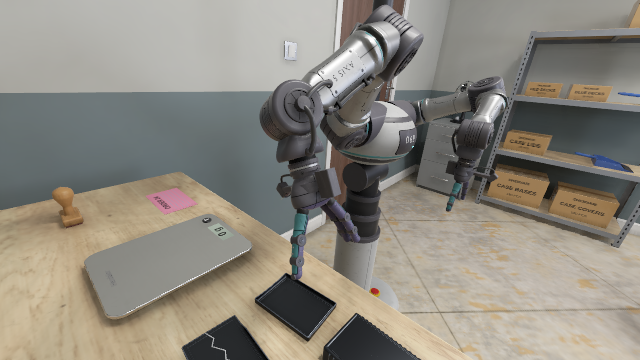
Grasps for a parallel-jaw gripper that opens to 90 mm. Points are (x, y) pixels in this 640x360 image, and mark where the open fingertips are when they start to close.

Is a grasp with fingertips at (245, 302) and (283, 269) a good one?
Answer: No

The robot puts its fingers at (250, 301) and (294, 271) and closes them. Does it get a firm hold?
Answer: No

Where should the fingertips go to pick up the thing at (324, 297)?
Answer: [[272, 325], [312, 285]]

